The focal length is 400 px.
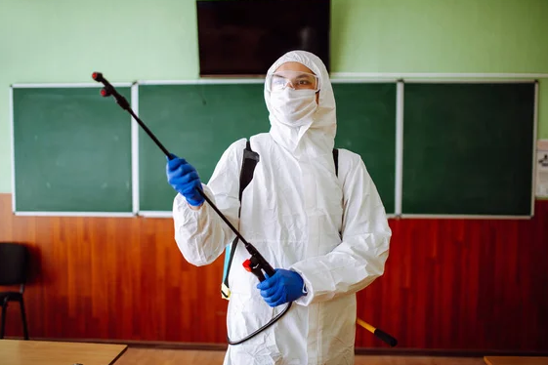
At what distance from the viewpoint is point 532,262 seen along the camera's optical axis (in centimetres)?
280

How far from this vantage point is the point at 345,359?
1.25 metres

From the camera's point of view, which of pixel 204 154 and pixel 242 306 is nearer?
pixel 242 306

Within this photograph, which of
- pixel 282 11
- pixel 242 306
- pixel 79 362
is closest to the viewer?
pixel 242 306

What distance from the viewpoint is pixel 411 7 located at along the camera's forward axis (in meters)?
2.75

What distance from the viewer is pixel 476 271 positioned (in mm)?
2809

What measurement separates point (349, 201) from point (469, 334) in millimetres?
2158

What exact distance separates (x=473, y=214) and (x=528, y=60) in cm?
110

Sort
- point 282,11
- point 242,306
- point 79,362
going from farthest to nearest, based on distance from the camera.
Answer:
point 282,11 → point 79,362 → point 242,306

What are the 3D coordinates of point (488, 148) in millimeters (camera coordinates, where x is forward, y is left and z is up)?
(2774, -1469, 231)

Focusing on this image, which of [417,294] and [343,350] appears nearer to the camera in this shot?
[343,350]

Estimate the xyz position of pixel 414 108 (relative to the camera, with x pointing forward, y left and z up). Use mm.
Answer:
(2770, -960, 504)

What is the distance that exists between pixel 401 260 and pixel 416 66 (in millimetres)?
1331

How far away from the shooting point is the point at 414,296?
2832mm

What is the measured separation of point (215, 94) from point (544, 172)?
2.33 m

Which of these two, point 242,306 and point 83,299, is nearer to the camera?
point 242,306

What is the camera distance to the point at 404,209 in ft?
9.18

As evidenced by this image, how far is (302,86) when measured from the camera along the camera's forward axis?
1.37 meters

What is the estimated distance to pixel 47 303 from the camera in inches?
117

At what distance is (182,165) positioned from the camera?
1.06 meters

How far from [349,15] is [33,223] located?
2699 millimetres

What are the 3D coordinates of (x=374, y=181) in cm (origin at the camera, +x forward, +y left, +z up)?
(278, -69, 1)

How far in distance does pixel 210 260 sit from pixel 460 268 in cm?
223
